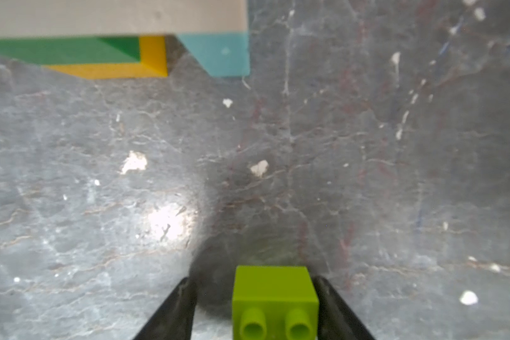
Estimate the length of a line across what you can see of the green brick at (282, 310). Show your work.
Physical size ~ 3.1 cm
Endpoints: (232, 310), (317, 310)
Size in the image = 317 - 232 = 85 px
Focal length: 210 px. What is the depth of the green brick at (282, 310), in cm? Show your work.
Distance = focal length * physical size / size in the image = 210 * 3.1 / 85 = 7.7 cm
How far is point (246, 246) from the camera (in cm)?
9.0
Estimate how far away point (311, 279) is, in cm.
9.2
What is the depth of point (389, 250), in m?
0.09
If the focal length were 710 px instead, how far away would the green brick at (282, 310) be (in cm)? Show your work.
Distance = focal length * physical size / size in the image = 710 * 3.1 / 85 = 25.9 cm
